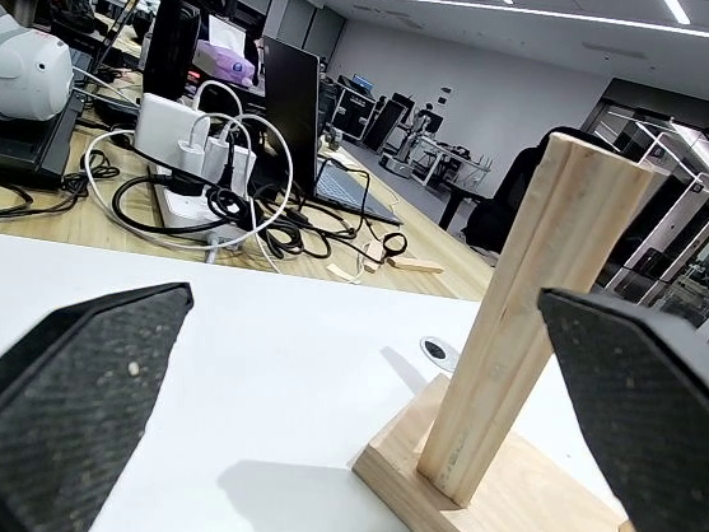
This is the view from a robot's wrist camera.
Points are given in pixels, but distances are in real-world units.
1. Point x=455, y=292 to point x=424, y=344, how far?
roughly 266 mm
2. Depth reading at point x=140, y=395?
roughly 74 mm
3. How far does point x=455, y=292 lie from the point of view of this shot?
roughly 709 mm
4. how far is it point x=13, y=57 to point x=140, y=395
roughly 479 mm
5. Point x=424, y=344 — depth?
roughly 467 mm
6. farther from camera: point x=194, y=214 than point x=414, y=490? (yes/no)
yes
